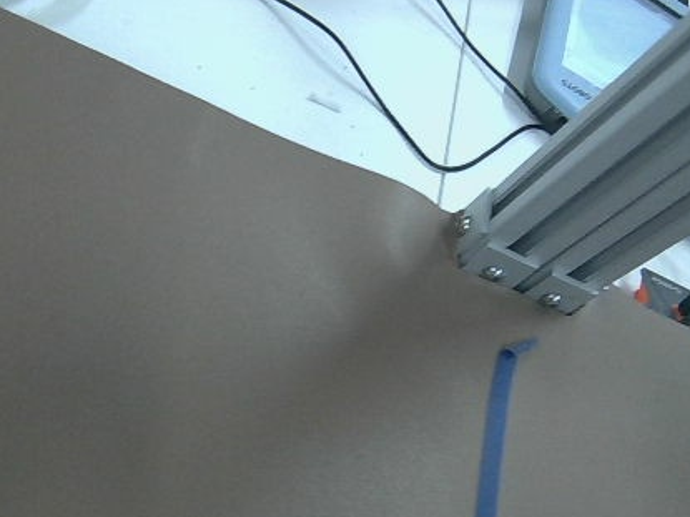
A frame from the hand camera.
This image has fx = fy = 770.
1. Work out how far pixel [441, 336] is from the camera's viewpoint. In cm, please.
33.4 cm
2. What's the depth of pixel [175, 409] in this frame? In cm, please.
26.9 cm
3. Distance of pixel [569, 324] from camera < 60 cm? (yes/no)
yes
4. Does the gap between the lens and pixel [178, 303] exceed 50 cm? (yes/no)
no
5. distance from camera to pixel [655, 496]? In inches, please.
13.6 in
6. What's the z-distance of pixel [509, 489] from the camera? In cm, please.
31.3 cm
